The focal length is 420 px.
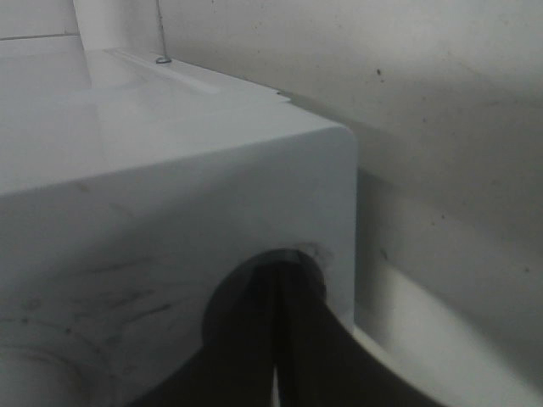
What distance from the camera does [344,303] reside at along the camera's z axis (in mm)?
122

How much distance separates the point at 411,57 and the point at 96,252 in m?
0.09

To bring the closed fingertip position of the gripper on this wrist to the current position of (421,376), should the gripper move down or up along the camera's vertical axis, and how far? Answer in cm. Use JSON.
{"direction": "down", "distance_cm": 2.6}

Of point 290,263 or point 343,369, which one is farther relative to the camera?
point 290,263

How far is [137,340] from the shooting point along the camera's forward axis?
9.3cm

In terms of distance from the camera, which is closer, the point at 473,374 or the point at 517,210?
the point at 517,210

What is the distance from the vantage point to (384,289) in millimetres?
138

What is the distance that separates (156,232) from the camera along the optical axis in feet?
0.29

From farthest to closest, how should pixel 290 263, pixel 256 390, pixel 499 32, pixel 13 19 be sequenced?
pixel 13 19 > pixel 290 263 > pixel 499 32 > pixel 256 390

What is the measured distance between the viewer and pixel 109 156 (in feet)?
0.29

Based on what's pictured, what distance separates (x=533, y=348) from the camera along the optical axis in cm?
9.4

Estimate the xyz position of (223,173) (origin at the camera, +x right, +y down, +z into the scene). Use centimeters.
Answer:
(-1.0, -0.3, 9.1)

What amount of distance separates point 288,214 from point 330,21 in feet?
0.22

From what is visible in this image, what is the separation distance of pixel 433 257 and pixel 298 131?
0.170 ft

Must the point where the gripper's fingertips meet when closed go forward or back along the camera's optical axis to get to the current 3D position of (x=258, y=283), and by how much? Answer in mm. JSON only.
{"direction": "back", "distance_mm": 18}

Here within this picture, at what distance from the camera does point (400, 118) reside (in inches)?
4.53

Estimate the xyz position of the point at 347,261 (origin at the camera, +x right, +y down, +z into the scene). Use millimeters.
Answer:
(21, 20, 117)

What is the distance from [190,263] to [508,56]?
0.255 feet

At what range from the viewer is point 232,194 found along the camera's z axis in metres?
0.09

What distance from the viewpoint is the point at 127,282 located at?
0.09 meters

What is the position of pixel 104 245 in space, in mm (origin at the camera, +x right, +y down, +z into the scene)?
(-32, 11, 84)

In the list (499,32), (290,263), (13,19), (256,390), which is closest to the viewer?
(256,390)

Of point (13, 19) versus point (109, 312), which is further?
point (13, 19)

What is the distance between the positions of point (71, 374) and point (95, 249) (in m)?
0.03

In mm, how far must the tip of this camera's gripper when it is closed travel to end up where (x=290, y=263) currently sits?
19

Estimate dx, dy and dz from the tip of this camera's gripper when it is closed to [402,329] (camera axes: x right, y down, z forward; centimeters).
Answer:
(4.1, 1.3, 1.4)
